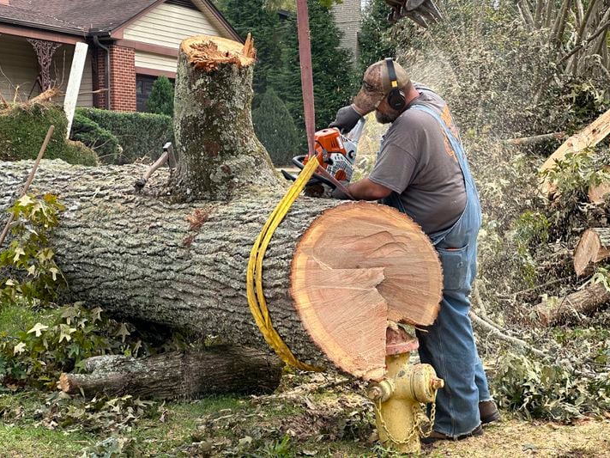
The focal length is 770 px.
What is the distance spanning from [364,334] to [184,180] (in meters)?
1.58

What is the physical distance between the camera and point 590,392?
428cm

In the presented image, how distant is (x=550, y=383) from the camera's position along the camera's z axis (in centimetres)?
412

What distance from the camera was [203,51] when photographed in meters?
4.30

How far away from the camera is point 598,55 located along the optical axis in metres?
8.97

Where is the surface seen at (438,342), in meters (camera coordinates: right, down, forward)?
(0.64, 0.54, 3.63)

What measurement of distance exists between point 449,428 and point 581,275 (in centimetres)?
276

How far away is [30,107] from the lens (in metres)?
8.95

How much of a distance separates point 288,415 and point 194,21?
2096 centimetres

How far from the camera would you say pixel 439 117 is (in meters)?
3.64

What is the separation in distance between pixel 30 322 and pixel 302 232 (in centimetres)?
315

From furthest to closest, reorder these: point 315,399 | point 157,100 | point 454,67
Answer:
point 157,100 > point 454,67 > point 315,399

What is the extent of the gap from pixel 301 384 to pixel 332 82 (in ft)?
64.8

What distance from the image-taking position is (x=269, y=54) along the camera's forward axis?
93.7 feet

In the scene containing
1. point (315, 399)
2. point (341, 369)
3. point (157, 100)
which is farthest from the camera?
point (157, 100)

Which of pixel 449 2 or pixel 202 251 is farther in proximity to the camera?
pixel 449 2

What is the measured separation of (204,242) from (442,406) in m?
1.40

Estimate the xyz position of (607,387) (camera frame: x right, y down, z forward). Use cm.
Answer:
(169, 88, 425)

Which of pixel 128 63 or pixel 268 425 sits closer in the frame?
pixel 268 425

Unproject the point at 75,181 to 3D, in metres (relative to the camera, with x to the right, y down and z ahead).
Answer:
(-1.46, -0.30, 4.91)

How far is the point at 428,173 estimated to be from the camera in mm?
3523

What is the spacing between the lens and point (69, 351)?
434cm

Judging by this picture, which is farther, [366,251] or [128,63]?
[128,63]
